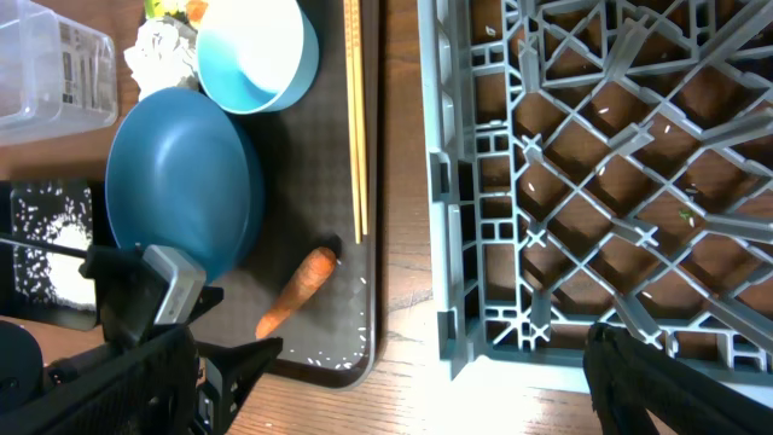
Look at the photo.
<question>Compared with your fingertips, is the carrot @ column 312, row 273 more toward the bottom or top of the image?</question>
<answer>top</answer>
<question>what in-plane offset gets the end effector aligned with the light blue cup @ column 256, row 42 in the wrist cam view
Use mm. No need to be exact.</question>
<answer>left: 128 mm, up: 67 mm</answer>
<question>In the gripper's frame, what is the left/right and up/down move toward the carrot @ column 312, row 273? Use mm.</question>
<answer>left: 65 mm, down: 122 mm</answer>
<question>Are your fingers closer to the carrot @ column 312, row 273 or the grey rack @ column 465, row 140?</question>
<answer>the grey rack</answer>
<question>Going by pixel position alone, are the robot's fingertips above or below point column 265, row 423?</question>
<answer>above</answer>
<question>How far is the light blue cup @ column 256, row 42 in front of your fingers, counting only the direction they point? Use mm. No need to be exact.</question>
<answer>around 353 mm</answer>
